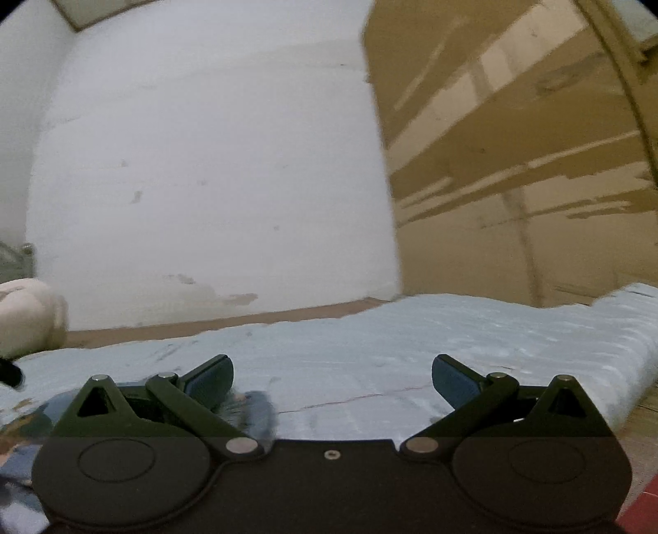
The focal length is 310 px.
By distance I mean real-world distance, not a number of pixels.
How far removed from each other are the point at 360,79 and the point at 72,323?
2383mm

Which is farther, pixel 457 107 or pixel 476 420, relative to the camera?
pixel 457 107

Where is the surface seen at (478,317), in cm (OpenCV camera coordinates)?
(26.2, 6.2, 50.9)

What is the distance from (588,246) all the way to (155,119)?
6.983 ft

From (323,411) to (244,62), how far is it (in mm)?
2066

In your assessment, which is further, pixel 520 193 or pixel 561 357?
pixel 520 193

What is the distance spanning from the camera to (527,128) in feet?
1.993

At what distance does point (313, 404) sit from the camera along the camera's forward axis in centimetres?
28.3

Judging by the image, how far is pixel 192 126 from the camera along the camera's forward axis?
1.494m

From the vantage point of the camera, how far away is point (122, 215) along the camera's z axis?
4.729 ft

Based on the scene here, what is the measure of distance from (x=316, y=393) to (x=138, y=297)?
5.217ft

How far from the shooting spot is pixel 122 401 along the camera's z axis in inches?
2.48

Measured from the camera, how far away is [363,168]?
5.392 ft

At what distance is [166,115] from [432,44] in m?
1.527

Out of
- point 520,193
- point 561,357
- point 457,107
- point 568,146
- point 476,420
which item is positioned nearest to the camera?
point 476,420

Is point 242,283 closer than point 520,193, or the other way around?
point 520,193

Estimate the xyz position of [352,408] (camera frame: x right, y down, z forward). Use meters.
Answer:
(0.018, 0.115, 0.265)

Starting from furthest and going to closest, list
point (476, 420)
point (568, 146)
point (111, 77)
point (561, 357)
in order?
point (111, 77) > point (568, 146) > point (561, 357) > point (476, 420)

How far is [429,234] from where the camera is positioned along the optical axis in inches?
49.67

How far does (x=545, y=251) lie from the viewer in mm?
632

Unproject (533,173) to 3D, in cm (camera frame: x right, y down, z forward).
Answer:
(51.6, -28.4, 62.8)

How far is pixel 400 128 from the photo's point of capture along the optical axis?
137.6 cm
